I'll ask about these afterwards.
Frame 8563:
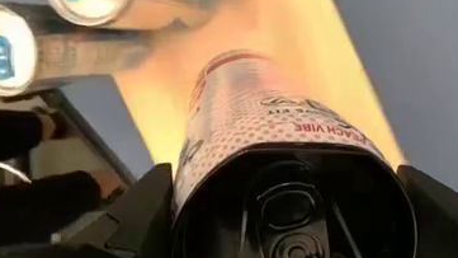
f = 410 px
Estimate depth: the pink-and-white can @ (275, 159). 8.5 cm
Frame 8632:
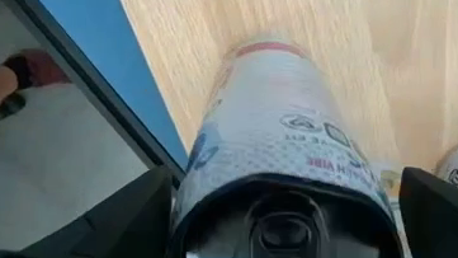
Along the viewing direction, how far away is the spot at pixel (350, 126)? 23.5 cm
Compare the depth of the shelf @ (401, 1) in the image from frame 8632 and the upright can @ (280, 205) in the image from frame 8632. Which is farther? the shelf
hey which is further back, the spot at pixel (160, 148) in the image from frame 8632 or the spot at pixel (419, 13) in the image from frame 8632 the spot at pixel (160, 148) in the image from frame 8632
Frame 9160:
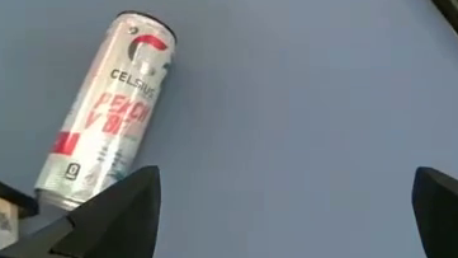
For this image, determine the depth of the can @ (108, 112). 29.9 cm
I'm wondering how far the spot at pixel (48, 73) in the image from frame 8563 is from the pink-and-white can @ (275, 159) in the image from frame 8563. 19.4 cm
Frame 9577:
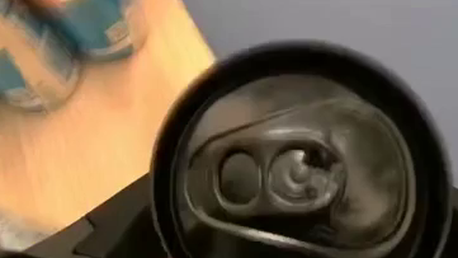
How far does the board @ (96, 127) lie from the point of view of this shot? 25.1 cm
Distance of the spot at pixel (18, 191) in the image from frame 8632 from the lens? 120.8 cm
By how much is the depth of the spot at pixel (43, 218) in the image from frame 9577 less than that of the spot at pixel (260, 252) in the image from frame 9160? 8.5 cm
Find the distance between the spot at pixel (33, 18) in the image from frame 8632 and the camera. 26.5 cm
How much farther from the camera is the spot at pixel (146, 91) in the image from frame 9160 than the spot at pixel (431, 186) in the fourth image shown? 24.5 cm
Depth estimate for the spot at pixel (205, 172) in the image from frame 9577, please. 7.8 cm
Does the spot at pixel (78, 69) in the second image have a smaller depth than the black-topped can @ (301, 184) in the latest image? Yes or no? no
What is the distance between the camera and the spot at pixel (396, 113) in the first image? 34.2 cm
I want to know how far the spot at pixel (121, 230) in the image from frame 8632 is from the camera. 7.1 cm
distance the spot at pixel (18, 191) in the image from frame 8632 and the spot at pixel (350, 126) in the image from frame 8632 119.6 cm
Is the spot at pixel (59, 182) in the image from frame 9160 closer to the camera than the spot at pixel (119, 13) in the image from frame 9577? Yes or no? no
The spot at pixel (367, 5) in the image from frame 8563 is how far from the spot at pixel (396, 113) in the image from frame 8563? 9.5 cm
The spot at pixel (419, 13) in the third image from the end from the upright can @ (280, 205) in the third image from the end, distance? 17.4 cm
